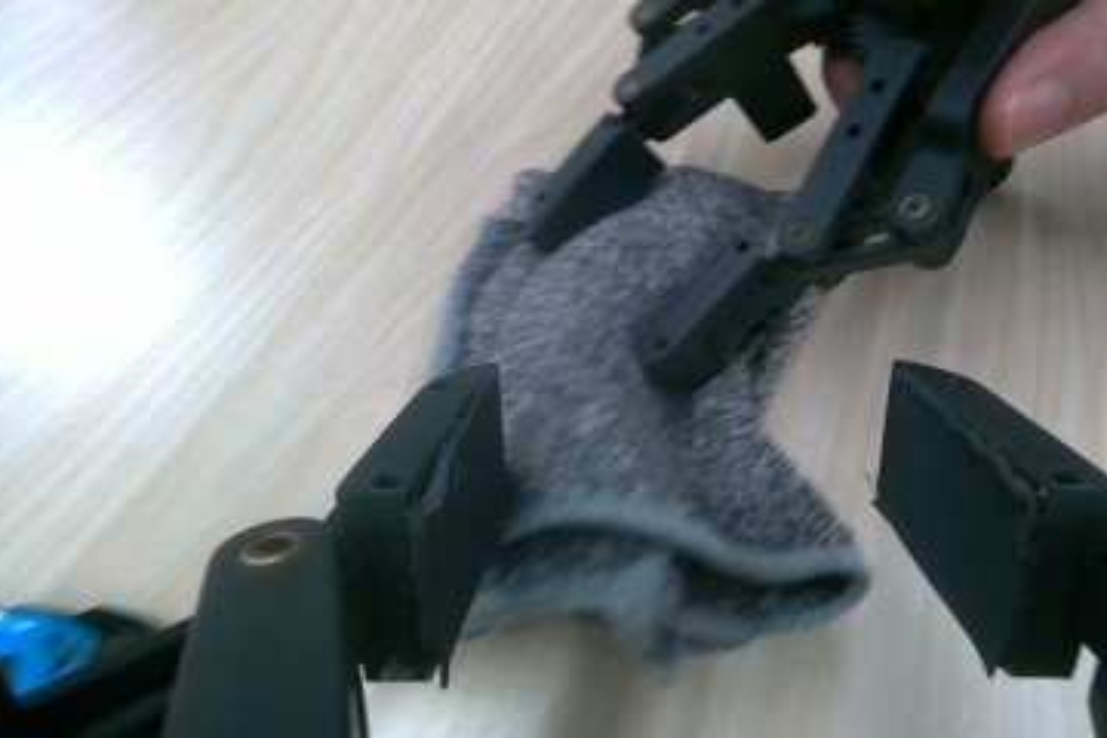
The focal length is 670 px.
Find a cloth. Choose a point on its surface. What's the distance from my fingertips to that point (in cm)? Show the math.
Where the fingertips would meet: pixel (687, 413), depth ~ 11.4 cm
Cloth: pixel (656, 447), depth ~ 12.9 cm
Forward = object depth - fingertip depth = 12.9 - 11.4 = 1.5 cm
Right of the fingertips ~ -0.5 cm
Down from the fingertips ~ 0.8 cm
Distance = sqrt(forward**2 + right**2 + down**2) = sqrt(1.5**2 + (-0.5)**2 + 0.8**2) = 1.8 cm
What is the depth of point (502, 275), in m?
0.177
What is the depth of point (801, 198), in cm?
13.6
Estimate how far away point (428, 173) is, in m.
0.226
